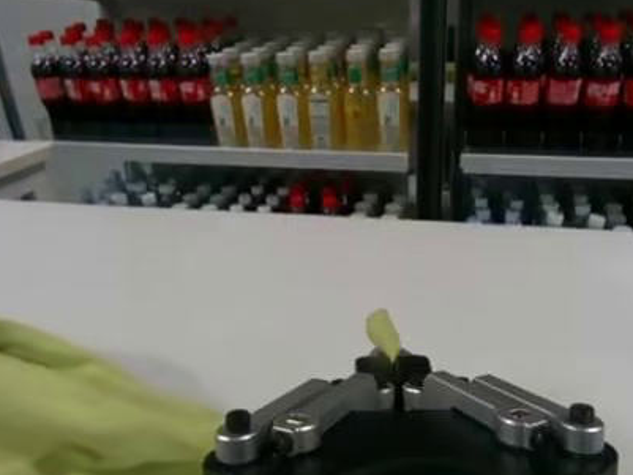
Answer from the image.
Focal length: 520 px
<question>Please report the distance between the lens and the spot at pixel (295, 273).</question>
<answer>49.2 centimetres</answer>
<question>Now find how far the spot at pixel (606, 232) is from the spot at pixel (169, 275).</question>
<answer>43.9 centimetres</answer>
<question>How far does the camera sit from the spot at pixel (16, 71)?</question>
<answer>198.0 centimetres</answer>
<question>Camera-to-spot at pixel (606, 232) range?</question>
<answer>51.0 centimetres</answer>
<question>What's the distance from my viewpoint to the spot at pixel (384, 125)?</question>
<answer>106.5 centimetres</answer>
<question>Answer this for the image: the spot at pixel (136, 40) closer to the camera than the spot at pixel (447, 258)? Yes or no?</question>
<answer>no</answer>
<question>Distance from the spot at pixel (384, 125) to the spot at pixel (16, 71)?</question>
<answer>153.4 centimetres</answer>
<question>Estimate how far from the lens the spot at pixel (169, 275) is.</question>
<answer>51.0 centimetres</answer>
